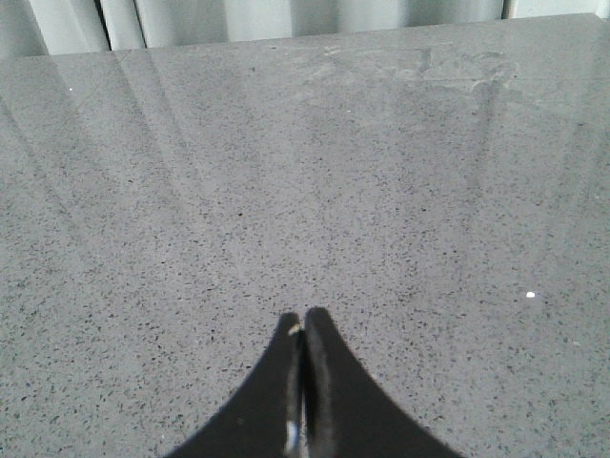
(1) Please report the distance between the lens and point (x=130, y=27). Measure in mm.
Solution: It's roughly 709 millimetres from the lens.
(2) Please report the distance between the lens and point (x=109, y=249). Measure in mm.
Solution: It's roughly 371 millimetres from the lens.
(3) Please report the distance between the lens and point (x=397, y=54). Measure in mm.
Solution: It's roughly 613 millimetres from the lens.
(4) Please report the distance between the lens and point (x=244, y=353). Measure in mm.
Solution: It's roughly 284 millimetres from the lens.
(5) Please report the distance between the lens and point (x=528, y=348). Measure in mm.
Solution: It's roughly 269 millimetres from the lens.
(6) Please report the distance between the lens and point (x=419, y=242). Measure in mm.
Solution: It's roughly 344 millimetres from the lens.
